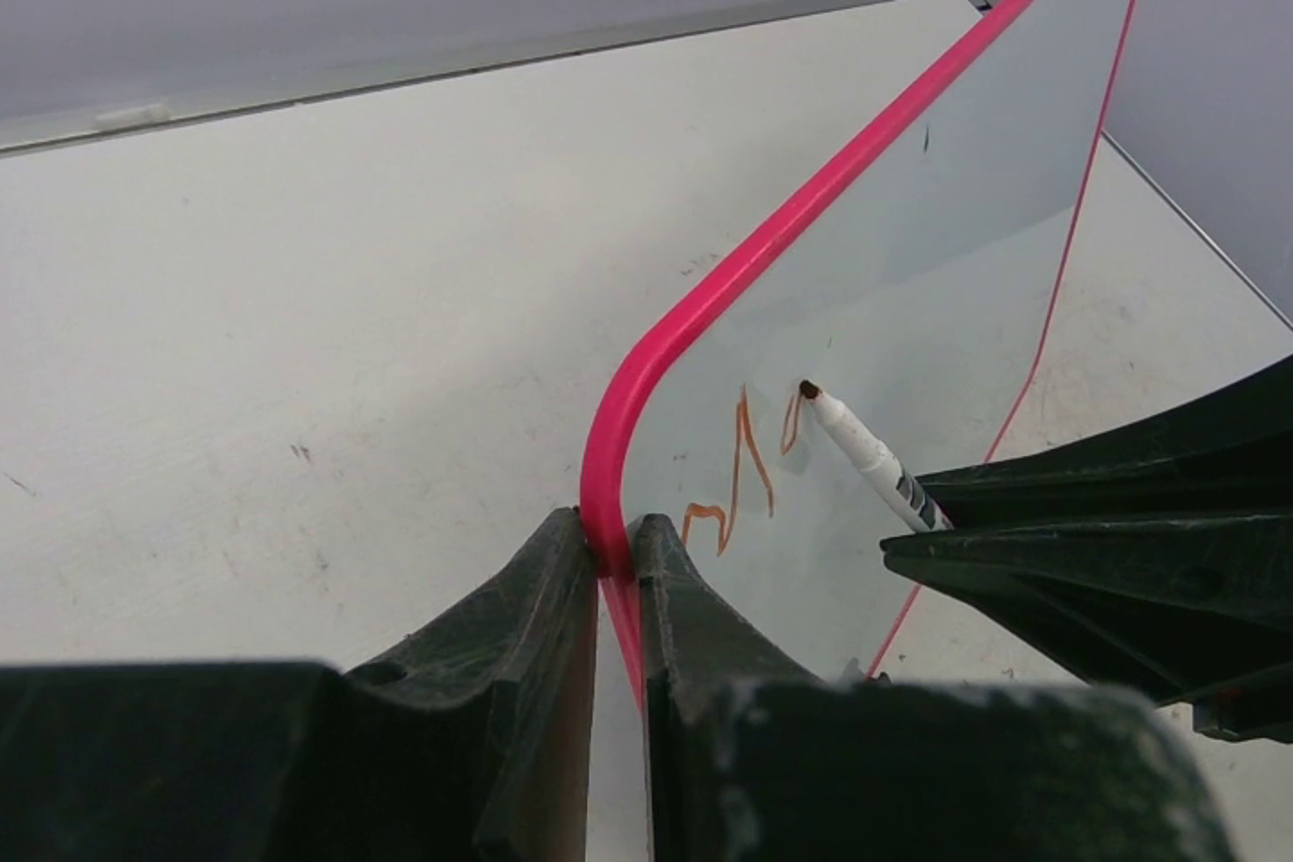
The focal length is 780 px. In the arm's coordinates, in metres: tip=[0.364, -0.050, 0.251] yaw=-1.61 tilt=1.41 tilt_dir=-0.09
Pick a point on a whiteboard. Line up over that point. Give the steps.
Whiteboard: at (880, 297)
Spot straight below the gripper: (613, 529)
Offset right in the picture ≈ 0.073 m
Offset up in the picture ≈ 0.078 m
Picture right, in the arm's axes = (cos(yaw), sin(yaw)) = (cos(-1.61), sin(-1.61)) = (-0.039, -0.999)
Picture up, in the arm's axes = (-sin(yaw), cos(yaw)) = (0.999, -0.039)
Move = offset right × picture right + offset up × picture up = 0.073 × (-0.039, -0.999) + 0.078 × (0.999, -0.039) = (0.075, -0.076) m
Target = tip + move = (0.364, -0.050) + (0.075, -0.076) = (0.439, -0.126) m
Distance to move = √(0.075² + (-0.076)²) = 0.107 m
Already lined up (within 0.02 m)? 0.107 ≥ 0.02, so no
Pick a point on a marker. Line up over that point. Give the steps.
Marker: at (875, 462)
Spot straight below the gripper: (613, 529)
Offset right in the picture ≈ 0.075 m
Offset up in the picture ≈ 0.036 m
Picture right, in the arm's axes = (cos(yaw), sin(yaw)) = (cos(-1.61), sin(-1.61)) = (-0.039, -0.999)
Picture up, in the arm's axes = (-sin(yaw), cos(yaw)) = (0.999, -0.039)
Move = offset right × picture right + offset up × picture up = 0.075 × (-0.039, -0.999) + 0.036 × (0.999, -0.039) = (0.033, -0.076) m
Target = tip + move = (0.364, -0.050) + (0.033, -0.076) = (0.397, -0.126) m
Distance to move = √(0.033² + (-0.076)²) = 0.083 m
Already lined up (within 0.02 m)? 0.083 ≥ 0.02, so no
